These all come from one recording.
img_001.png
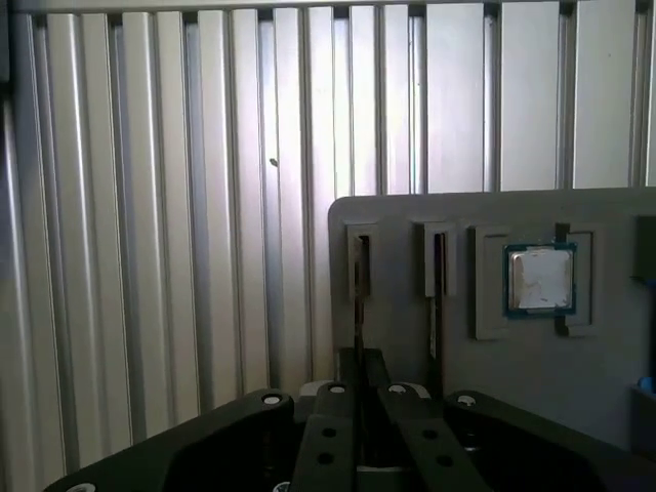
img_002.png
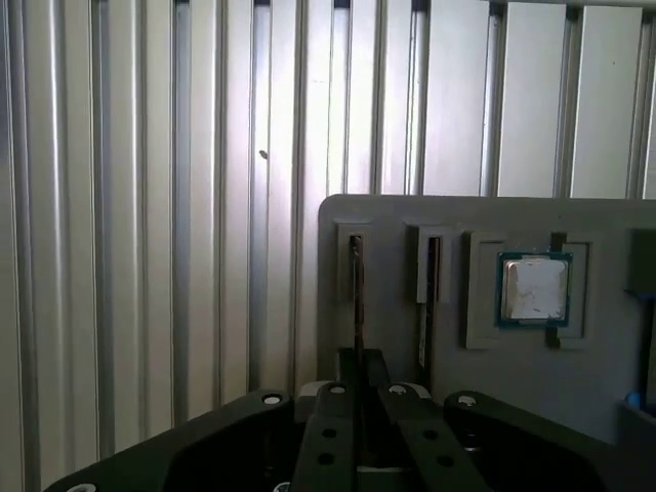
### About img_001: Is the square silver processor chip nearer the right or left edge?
right

